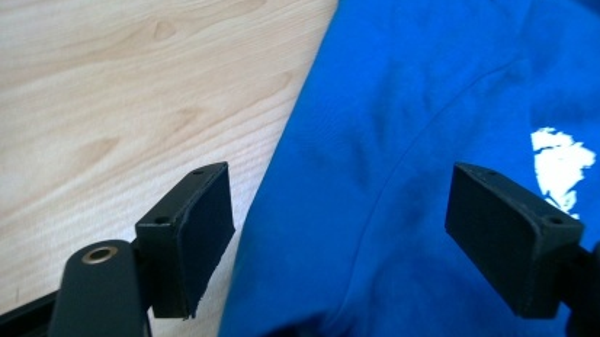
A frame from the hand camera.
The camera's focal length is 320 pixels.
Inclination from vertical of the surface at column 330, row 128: 86 deg
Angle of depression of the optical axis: 63 deg
